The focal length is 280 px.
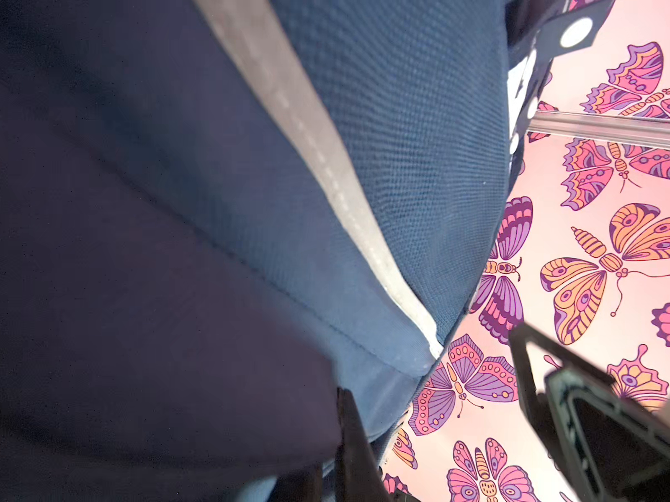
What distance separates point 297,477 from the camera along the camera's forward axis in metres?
0.067

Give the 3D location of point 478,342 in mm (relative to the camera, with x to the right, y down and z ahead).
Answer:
(341, 203, 685)

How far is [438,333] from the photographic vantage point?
0.165m

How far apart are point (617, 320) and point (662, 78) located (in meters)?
0.411

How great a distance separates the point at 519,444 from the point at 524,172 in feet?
1.892

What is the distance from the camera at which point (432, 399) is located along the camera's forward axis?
0.714 metres

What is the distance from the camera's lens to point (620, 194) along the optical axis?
60.3 cm

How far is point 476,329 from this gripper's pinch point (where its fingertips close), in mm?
701

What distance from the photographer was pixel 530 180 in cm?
69.2

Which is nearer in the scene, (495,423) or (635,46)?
(635,46)

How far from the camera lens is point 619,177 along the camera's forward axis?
0.609m

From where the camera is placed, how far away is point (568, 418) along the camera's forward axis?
0.550ft

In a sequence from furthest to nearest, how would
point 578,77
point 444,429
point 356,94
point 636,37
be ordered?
point 444,429 → point 578,77 → point 636,37 → point 356,94

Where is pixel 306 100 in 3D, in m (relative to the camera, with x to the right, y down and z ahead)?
(-0.005, -0.024, 0.048)

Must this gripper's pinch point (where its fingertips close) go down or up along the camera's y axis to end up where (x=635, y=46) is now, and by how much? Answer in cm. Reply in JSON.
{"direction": "up", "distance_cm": 35.7}

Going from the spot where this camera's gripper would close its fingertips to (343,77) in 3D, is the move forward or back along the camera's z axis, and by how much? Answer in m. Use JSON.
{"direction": "back", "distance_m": 0.046}

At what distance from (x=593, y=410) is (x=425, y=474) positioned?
2.224 feet

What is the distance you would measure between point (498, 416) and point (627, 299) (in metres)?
0.338

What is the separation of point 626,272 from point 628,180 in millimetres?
182

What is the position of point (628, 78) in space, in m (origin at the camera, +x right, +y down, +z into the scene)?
(0.527, -0.291, 0.515)

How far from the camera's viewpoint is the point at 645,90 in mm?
524

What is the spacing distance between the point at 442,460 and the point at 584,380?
65.8cm

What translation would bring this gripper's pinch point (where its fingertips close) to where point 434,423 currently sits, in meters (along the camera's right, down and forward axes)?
(0.246, 0.345, 0.607)

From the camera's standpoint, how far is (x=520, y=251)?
0.676m

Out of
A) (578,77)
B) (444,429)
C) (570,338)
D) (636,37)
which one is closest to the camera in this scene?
(636,37)

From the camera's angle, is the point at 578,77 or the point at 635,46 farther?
the point at 578,77
